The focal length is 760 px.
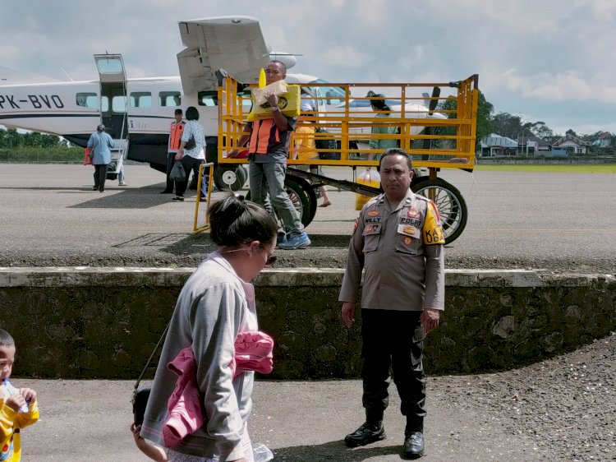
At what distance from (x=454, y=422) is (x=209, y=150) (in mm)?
15403

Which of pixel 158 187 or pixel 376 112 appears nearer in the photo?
pixel 376 112

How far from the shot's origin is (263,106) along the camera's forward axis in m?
8.02

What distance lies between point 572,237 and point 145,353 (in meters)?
6.06

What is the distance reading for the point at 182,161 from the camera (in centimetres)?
1576

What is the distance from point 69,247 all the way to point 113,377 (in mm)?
2087

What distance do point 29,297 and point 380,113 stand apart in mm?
4430

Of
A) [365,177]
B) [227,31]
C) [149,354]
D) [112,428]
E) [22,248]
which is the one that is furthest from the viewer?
[227,31]

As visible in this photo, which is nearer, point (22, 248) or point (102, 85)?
point (22, 248)

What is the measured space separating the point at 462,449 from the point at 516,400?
1195mm

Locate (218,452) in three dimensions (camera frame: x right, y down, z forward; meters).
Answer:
(-0.31, 0.78, 2.69)

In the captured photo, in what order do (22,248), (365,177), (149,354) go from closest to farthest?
(149,354) < (22,248) < (365,177)

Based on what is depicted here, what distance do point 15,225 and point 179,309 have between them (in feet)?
29.0

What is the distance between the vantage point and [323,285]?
6906mm

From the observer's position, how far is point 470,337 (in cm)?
705

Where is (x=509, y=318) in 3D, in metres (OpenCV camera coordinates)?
(1.87, 0.81, 7.05)

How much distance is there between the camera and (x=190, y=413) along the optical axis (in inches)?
102

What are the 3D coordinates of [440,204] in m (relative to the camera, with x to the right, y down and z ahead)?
(1.59, -0.32, 9.11)

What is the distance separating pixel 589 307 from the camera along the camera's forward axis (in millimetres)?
7066

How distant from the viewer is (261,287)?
6922 millimetres

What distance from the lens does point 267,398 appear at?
6.60 m

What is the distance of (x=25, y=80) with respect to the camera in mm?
26047

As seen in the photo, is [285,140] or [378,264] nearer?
[378,264]
